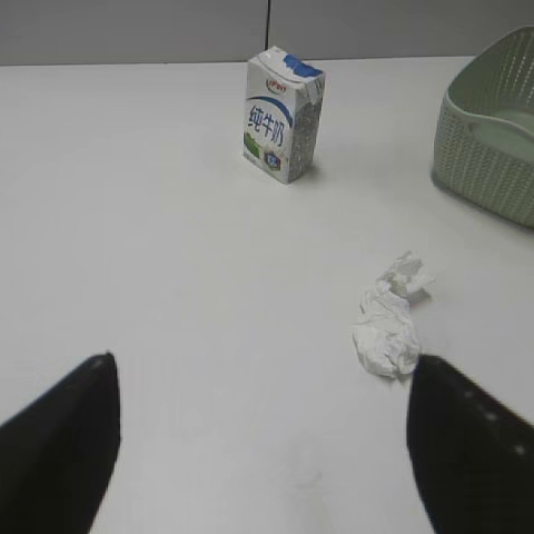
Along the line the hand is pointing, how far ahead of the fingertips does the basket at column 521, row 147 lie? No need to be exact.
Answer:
35 centimetres
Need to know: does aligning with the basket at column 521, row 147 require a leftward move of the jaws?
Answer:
No
